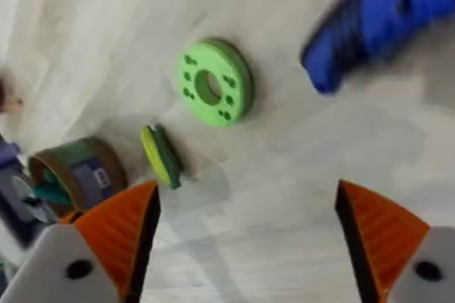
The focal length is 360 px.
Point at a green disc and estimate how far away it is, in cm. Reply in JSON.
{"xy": [212, 60], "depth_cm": 35.3}
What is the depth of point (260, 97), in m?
0.366
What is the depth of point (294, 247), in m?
0.445
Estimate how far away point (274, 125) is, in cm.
37.2
